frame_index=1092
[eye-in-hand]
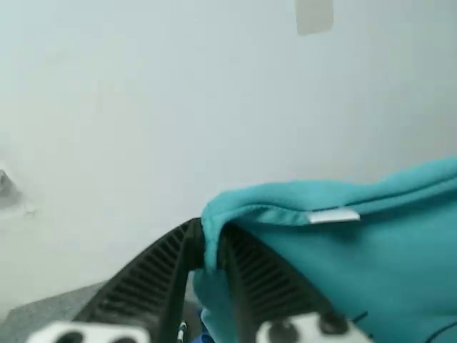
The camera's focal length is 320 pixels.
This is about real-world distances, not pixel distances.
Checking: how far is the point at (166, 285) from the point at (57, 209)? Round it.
0.56 m

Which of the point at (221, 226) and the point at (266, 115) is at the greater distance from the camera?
the point at (266, 115)

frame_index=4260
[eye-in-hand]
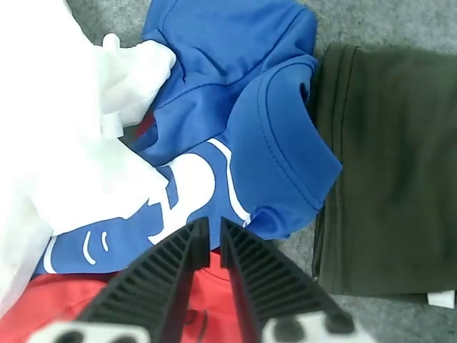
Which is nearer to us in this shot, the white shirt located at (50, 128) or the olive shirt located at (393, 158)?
the white shirt

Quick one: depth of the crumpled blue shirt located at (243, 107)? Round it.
0.17 m

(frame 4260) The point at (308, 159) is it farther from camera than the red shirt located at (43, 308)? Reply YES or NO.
NO

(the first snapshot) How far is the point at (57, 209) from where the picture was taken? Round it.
0.57 m

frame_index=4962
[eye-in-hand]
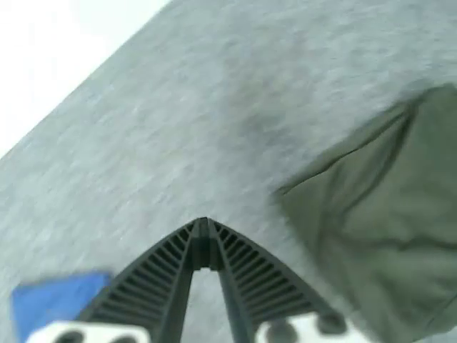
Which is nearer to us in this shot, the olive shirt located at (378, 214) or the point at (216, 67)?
the olive shirt located at (378, 214)

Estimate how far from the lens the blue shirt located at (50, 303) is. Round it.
0.31 m

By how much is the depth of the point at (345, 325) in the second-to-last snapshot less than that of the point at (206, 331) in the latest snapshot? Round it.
0.21 m

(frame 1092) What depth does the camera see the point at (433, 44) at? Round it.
0.54 m

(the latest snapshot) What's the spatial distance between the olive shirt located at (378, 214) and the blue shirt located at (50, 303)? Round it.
0.31 m

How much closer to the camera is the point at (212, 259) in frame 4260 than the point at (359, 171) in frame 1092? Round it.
0.43 m

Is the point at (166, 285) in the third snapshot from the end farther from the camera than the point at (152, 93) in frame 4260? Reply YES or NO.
NO

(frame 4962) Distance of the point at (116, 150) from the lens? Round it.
0.34 m

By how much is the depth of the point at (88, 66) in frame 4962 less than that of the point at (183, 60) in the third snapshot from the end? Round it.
0.13 m

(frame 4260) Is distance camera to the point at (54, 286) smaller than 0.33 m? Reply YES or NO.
YES

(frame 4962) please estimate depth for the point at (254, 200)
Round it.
0.30 m

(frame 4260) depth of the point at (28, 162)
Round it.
0.17 m

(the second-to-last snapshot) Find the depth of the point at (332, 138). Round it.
0.21 m

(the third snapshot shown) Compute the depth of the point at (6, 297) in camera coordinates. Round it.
0.33 m

